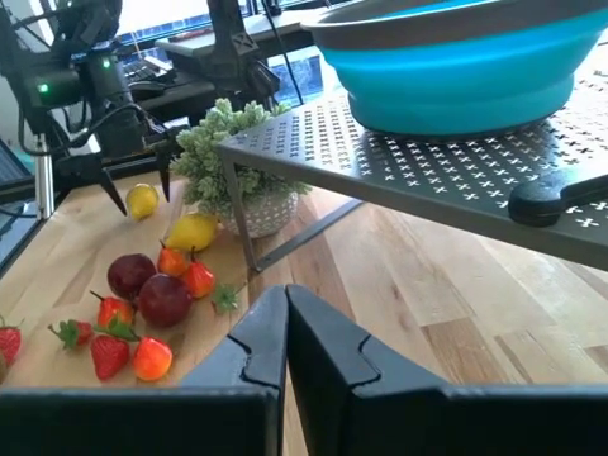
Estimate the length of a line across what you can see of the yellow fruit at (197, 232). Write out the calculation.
Real size ≈ 4.7 cm
Endpoints: (172, 227), (213, 236)
Size in pixels = √((213 − 172)² + (236 − 227)²) = 42 px
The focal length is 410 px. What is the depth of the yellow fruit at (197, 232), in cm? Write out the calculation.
Distance = focal length × real size / size in pixels = 410 × 4.7 / 42 = 45.9 cm
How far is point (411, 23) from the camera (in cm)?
20.0
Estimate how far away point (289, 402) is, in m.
0.281
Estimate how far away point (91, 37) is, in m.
0.494
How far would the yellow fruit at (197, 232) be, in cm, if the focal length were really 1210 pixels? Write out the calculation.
Distance = focal length × real size / size in pixels = 1210 × 4.7 / 42 = 135.4 cm
